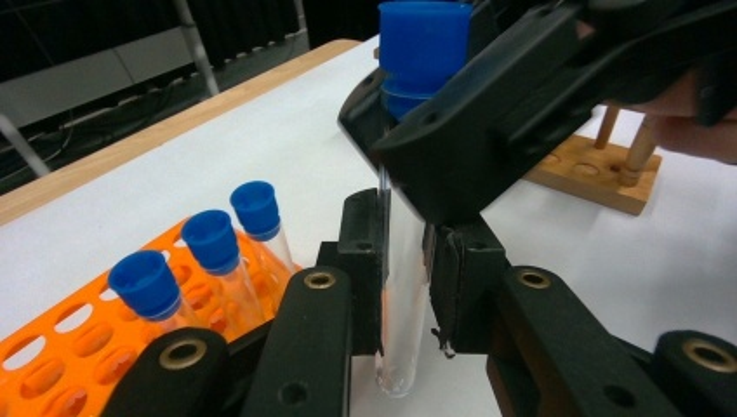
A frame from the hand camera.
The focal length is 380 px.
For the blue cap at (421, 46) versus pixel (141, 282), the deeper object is pixel (141, 282).
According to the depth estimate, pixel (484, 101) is 2.4 inches from the camera.
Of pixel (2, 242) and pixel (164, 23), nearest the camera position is pixel (2, 242).
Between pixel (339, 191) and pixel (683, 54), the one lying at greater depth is pixel (339, 191).
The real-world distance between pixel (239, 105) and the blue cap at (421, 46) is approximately 19.8 inches.
